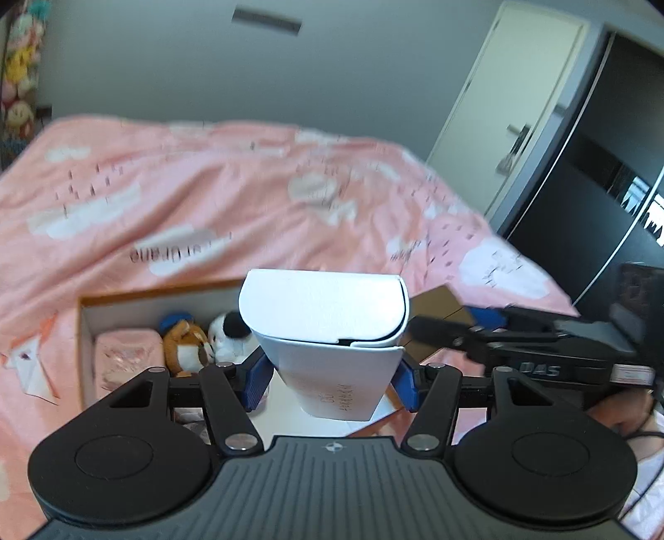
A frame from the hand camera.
Compute the depth of the door near <518, 104> in camera coordinates. Report lengths in meters.
=> around 1.691 meters
Which is farther out, pixel <586, 374> or the white carton near <328, 324>?
=> pixel <586, 374>
Which is nearer to the camera, would you say: pixel <481, 37> or the orange plush toy near <186, 344>?
=> the orange plush toy near <186, 344>
Which one is closer up, the pink cloud-print duvet near <207, 199> or the open orange-rimmed storage box near <157, 293>?
=> the open orange-rimmed storage box
Is it more than 0.7 meters from the camera to the pink pouch near <128, 357>?
=> no
